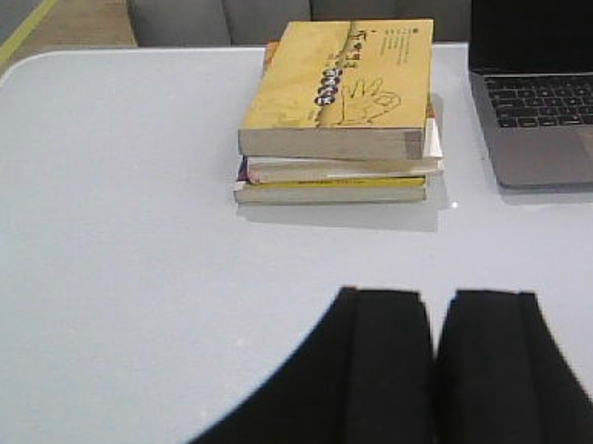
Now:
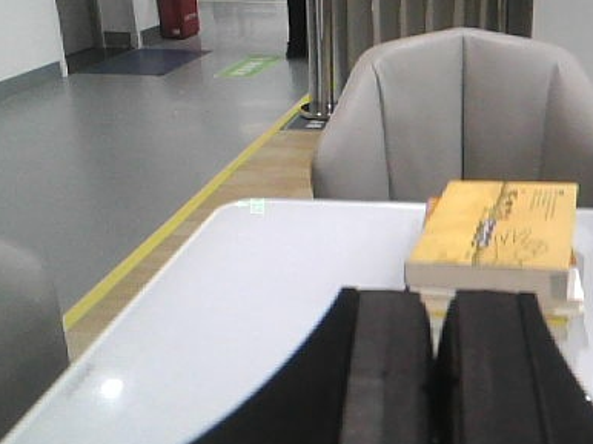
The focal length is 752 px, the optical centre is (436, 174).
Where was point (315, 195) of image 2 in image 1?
[138, 40]
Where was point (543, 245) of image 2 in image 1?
[396, 97]
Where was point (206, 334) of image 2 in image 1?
[4, 229]
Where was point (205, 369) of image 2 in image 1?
[3, 275]
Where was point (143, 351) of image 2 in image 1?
out of view
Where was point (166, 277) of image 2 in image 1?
out of view
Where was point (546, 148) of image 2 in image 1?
out of view
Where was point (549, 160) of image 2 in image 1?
out of view
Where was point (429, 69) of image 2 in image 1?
out of view
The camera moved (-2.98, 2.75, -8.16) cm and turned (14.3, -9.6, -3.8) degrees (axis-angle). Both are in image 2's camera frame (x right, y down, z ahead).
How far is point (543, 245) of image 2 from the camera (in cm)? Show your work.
In image 1: (396, 97)
Lens distortion: small
Corrected for the turn = (396, 97) rotated by (-14.3, 9.6, 3.8) degrees = (522, 288)
Shift in y = 288 - 245 = 43 px
Pixels from centre = 288 - 174 = 114 px
Depth = (focal length * move down - pixels from centre * move ahead) / shift = (752 * 2.75 - 114 * (-8.16)) / 43 = (2068 - (-930.24)) / 43 = 2998.24 / 43 = 69.7 cm
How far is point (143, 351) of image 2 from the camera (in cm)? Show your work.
In image 1: out of view, so can't triangulate
Estimated depth: about 65.2 cm
